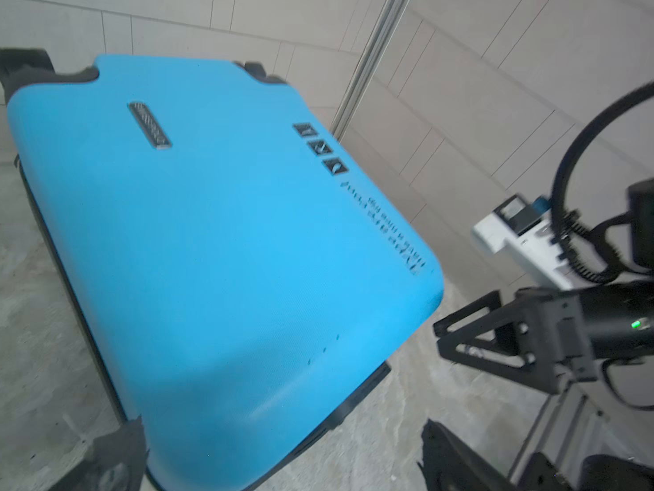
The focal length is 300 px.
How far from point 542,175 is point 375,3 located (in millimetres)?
468

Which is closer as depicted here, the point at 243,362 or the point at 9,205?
the point at 243,362

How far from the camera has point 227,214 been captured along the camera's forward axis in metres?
0.215

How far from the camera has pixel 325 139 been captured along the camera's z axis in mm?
340

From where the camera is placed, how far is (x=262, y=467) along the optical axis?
16.1 cm

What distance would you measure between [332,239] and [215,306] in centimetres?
11.3

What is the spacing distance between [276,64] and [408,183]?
1.408 ft

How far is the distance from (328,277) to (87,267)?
158mm

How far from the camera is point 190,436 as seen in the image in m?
0.141

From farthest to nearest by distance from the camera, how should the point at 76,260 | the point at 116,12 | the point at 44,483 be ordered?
the point at 116,12, the point at 44,483, the point at 76,260

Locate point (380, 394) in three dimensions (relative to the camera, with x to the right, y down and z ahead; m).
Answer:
(0.073, 0.201, 0.433)

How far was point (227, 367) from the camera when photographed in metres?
0.158

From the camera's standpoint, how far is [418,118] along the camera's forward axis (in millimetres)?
784

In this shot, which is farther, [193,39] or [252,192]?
[193,39]

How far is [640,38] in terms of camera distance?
53.0cm

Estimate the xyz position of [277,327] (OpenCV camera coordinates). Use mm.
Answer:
(-33, 49, 185)

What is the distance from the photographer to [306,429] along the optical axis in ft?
0.592

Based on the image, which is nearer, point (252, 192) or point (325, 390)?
point (325, 390)

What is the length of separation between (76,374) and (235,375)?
10.11 inches

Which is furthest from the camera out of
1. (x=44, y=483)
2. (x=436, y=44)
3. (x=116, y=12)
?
(x=436, y=44)

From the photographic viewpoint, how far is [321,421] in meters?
0.192

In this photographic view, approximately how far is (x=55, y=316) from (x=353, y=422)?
0.386 m

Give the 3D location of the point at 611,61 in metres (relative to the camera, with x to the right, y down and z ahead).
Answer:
(0.439, -0.268, 0.553)
